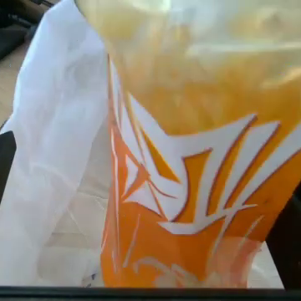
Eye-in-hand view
The camera is separated from point <63, 258> by 15.8 cm.
The camera is separated from point <39, 48> by 13.8 cm.
The camera is separated from point <38, 261> by 15.4 cm.
The camera is separated from point <265, 281> by 16.8 cm.
